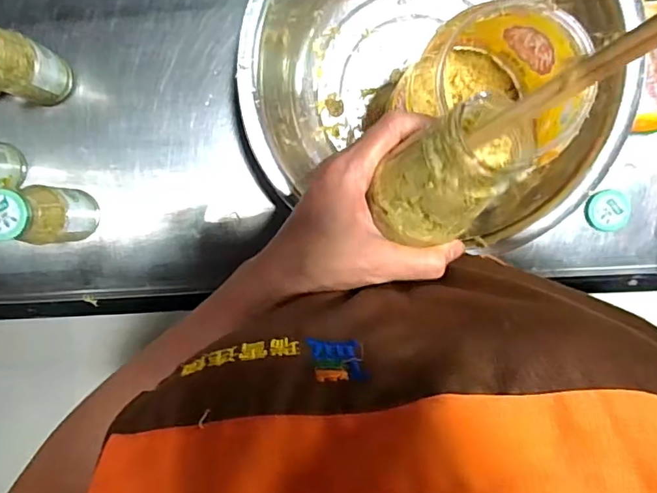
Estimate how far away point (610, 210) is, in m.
0.610
